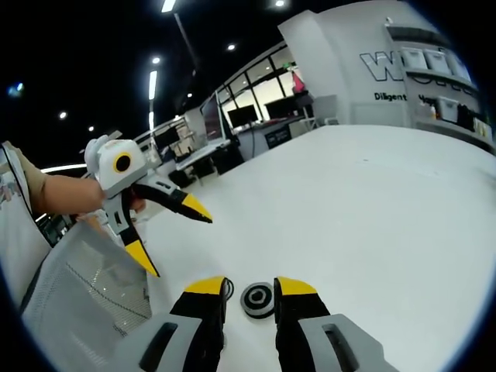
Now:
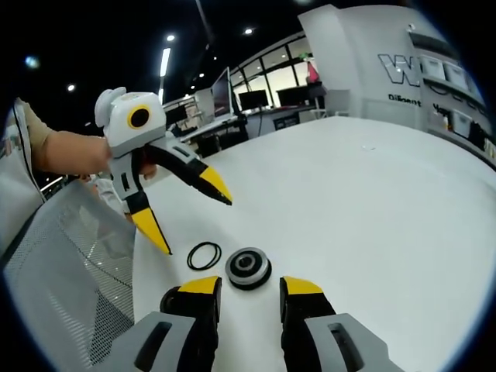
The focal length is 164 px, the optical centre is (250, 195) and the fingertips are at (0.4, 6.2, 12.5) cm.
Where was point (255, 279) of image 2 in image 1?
[267, 309]
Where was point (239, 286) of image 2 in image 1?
[252, 316]
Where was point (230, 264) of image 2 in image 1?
[244, 297]
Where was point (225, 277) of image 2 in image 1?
[240, 307]
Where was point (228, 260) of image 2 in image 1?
[242, 294]
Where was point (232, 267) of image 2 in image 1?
[246, 300]
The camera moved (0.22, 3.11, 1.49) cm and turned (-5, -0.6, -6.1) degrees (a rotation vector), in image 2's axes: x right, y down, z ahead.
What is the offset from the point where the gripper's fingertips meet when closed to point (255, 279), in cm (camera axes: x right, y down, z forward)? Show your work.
In image 1: (267, 309)
Lens distortion: too large to triangulate
Depth ≈ 13.2 cm
Right of the camera ≈ 0.5 cm
Down from the camera ≈ 7.4 cm
From the fingertips = (right, down, depth) − fingertips = (0.5, 7.4, 13.2) − (0.4, 6.2, 12.5) = (0.1, 1.2, 0.7) cm
Would the fingertips close on that exact spot? maybe
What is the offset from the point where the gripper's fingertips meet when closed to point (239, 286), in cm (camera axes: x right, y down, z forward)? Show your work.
In image 1: (252, 316)
Lens distortion: too large to triangulate
Depth ≈ 13.9 cm
Right of the camera ≈ -1.1 cm
Down from the camera ≈ 8.6 cm
From the fingertips = (right, down, depth) − fingertips = (-1.1, 8.6, 13.9) − (0.4, 6.2, 12.5) = (-1.5, 2.4, 1.4) cm
Would the fingertips close on that exact spot? no
